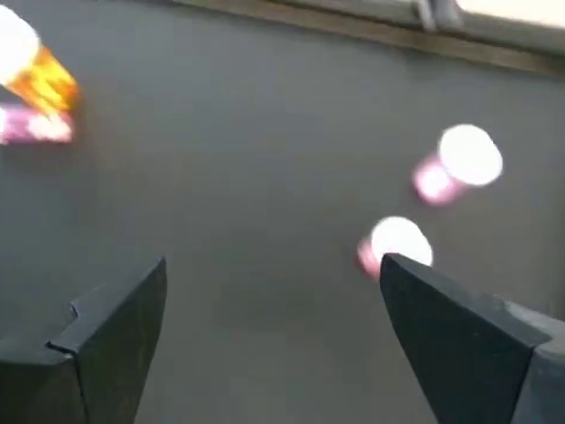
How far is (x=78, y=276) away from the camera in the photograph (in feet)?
0.859

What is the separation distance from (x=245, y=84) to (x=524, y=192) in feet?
0.674

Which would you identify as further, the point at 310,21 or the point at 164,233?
the point at 310,21

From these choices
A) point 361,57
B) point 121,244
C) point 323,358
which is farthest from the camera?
point 361,57

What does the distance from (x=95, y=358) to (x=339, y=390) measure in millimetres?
208

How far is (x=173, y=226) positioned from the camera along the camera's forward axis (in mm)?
267

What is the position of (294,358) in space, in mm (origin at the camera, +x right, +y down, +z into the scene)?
(7, 93, 246)

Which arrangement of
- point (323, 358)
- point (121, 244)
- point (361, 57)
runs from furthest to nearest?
point (361, 57) → point (121, 244) → point (323, 358)

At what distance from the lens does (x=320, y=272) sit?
25.7 cm

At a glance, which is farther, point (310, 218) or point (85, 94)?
point (85, 94)

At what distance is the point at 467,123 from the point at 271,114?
136 millimetres

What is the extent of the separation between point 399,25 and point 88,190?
0.259 metres

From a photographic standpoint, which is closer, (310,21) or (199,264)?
(199,264)

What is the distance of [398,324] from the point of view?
0.322ft

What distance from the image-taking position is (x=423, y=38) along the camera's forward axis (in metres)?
0.286

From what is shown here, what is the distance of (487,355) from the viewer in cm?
7.0

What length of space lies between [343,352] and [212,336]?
0.278ft

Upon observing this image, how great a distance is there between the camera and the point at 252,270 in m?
0.259

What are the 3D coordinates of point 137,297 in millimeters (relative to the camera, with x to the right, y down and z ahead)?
(-31, 18, 80)

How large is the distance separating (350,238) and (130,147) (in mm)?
175

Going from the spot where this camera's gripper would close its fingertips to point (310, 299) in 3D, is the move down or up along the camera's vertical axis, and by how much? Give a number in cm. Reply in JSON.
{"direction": "down", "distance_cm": 3.9}

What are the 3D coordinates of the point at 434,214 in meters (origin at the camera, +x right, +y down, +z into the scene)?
(0.100, 0.002, 0.263)

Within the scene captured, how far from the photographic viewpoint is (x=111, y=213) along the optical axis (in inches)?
10.67

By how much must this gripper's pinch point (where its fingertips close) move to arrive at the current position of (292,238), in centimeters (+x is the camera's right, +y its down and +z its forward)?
(0.6, 0.0, 15.3)

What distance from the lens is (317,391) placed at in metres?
0.241

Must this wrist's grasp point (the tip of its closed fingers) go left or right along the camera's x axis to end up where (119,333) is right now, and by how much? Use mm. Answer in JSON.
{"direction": "left", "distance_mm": 32}

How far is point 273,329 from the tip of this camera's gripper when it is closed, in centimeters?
15.2
